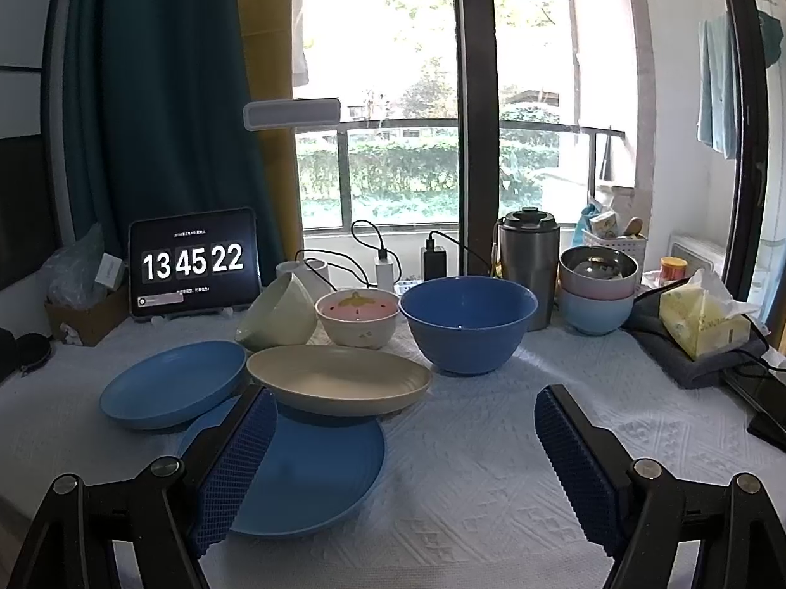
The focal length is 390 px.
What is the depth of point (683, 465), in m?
0.261
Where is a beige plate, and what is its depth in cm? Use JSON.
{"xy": [327, 380], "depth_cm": 43.4}
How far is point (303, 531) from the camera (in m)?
0.222
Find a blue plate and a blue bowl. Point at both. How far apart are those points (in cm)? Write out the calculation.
Blue plate: pixel (175, 386), depth: about 40.4 cm
Blue bowl: pixel (453, 337), depth: about 39.2 cm
Difference in the image plane: about 33.6 cm
Depth difference = 40.4 - 39.2 = 1.2 cm
Straight-line distance = sqrt(difference in the image plane^2 + depth difference^2) = sqrt(33.6^2 + 1.2^2) = 33.6 cm
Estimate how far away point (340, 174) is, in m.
2.122
